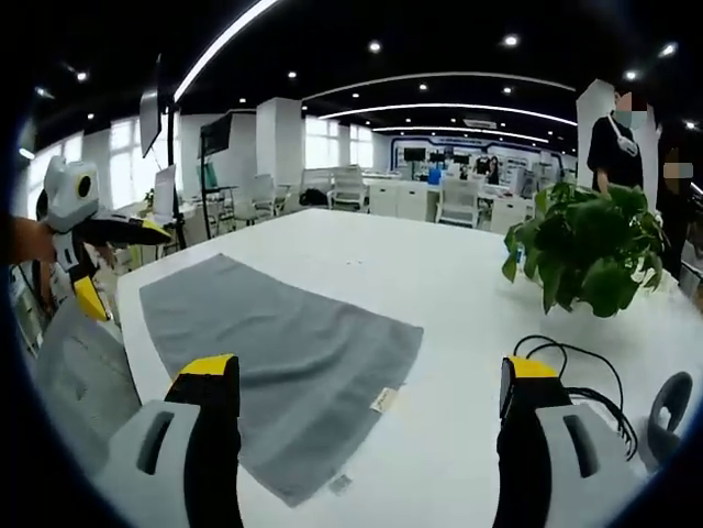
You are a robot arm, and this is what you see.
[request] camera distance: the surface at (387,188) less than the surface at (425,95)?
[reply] yes
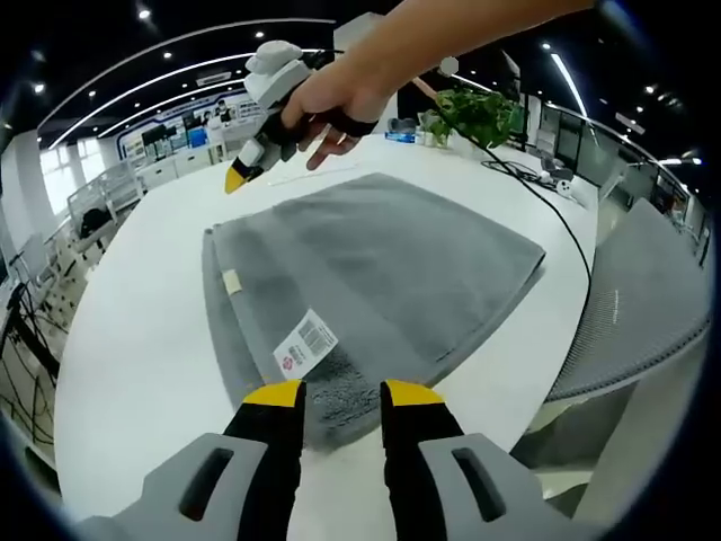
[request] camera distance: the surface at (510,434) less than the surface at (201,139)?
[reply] yes
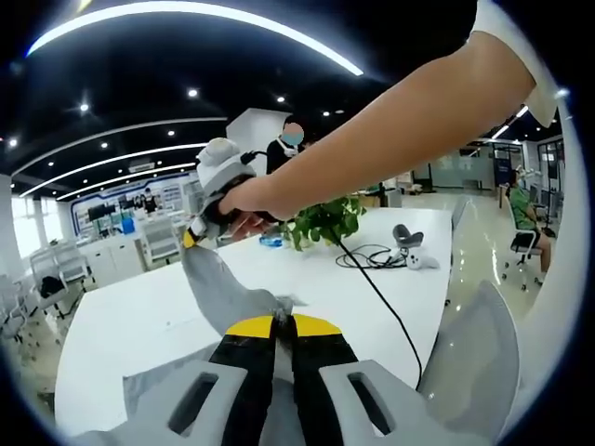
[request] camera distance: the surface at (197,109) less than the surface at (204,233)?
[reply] no
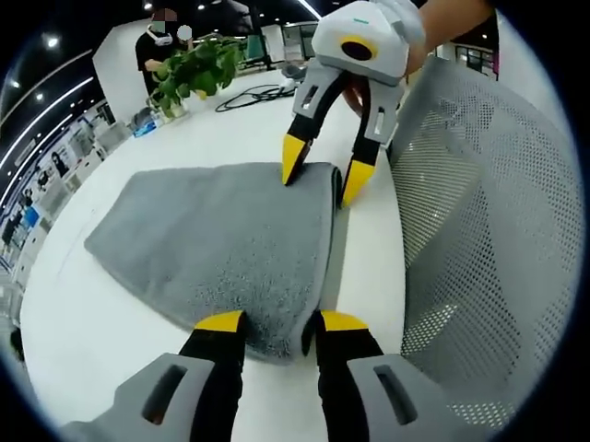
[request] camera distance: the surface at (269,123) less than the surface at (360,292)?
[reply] no
